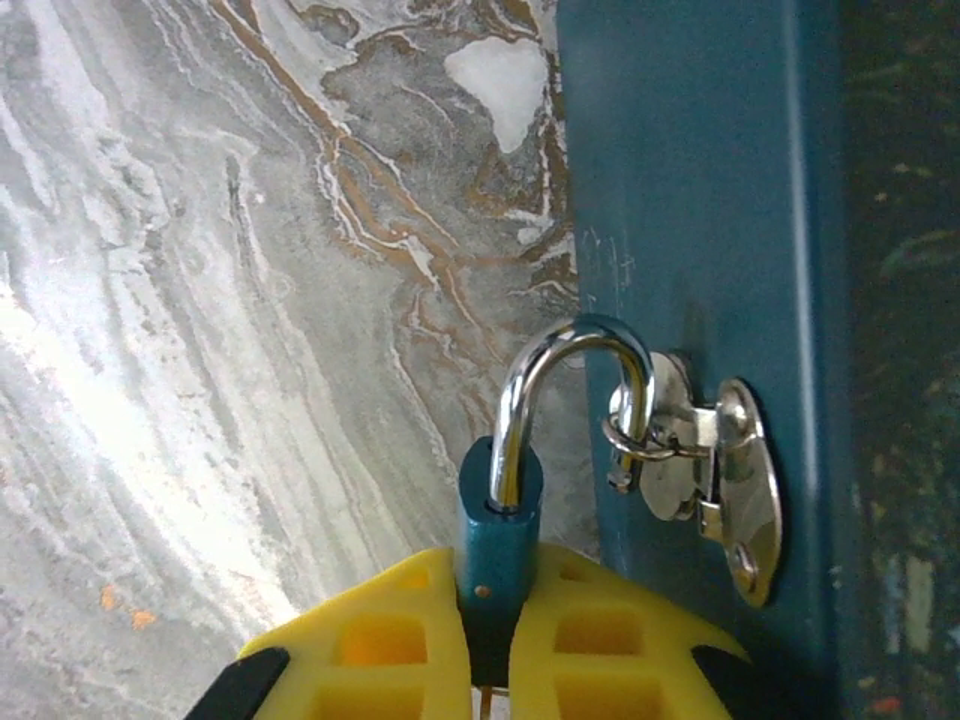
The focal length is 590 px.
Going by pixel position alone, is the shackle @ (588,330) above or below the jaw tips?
Above
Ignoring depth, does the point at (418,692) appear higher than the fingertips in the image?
No
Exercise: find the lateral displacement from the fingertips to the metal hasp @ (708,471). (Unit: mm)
Right: 26 mm
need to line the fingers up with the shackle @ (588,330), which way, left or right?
Right
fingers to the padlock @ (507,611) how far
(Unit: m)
About 0.021 m
